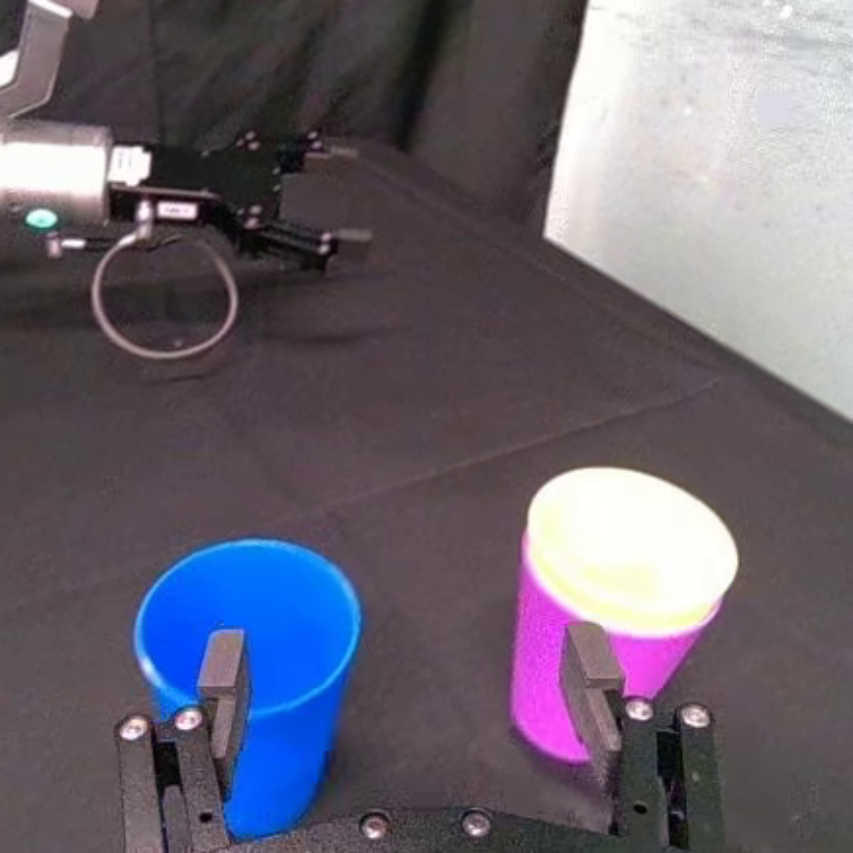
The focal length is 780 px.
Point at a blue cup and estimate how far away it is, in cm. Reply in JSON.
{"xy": [277, 591], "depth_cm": 25.5}
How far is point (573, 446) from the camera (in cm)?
43.7
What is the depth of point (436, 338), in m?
0.532
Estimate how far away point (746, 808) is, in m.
0.267
